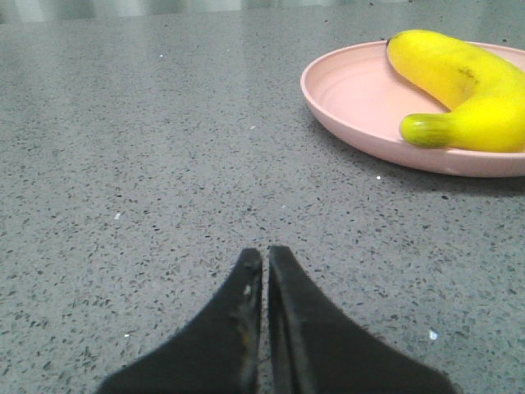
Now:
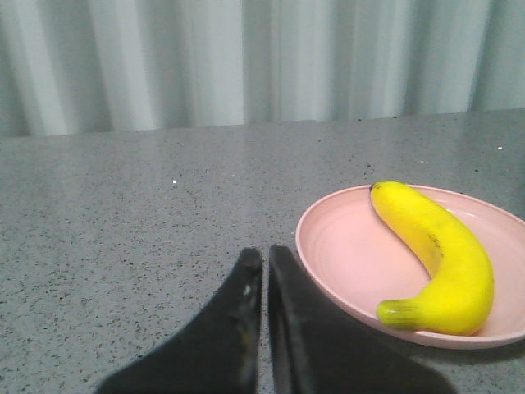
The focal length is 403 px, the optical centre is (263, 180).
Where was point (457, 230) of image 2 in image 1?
[494, 58]
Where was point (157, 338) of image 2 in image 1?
[141, 180]
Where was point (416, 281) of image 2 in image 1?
hidden
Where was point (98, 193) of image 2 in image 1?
[75, 65]
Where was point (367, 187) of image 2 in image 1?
[383, 43]
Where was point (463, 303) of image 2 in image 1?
[506, 116]
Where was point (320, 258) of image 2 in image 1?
[329, 109]
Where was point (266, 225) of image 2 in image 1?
[266, 88]
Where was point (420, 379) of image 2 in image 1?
on the gripper
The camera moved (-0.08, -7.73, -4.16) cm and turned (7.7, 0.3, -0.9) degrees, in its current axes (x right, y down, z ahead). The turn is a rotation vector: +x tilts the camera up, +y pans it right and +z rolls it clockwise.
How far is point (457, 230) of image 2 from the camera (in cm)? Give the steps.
Same point in image 1: (494, 58)
Lens distortion: small
Corrected for the turn = (494, 58) rotated by (-7.7, -0.3, 0.9) degrees = (486, 119)
Disparity in y = 119 - 230 = -111 px
Pixels from centre = 119 - 180 = -61 px
Depth = (focal length * move down - pixels from centre * move ahead) / disparity = (403 * (-7.73) - (-61) * (-4.16)) / (-111) = (-3115.19 - 253.76) / (-111) = -3368.95 / (-111) = 30.4 cm
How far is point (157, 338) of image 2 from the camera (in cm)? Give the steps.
Same point in image 1: (141, 180)
Lens distortion: small
Corrected for the turn = (141, 180) rotated by (-7.7, -0.3, 0.9) degrees = (137, 233)
Disparity in y = 233 - 338 = -105 px
Pixels from centre = 233 - 180 = 53 px
Depth = (focal length * move down - pixels from centre * move ahead) / disparity = (403 * (-7.73) - 53 * (-4.16)) / (-105) = (-3115.19 - (-220.48)) / (-105) = -2894.71 / (-105) = 27.6 cm
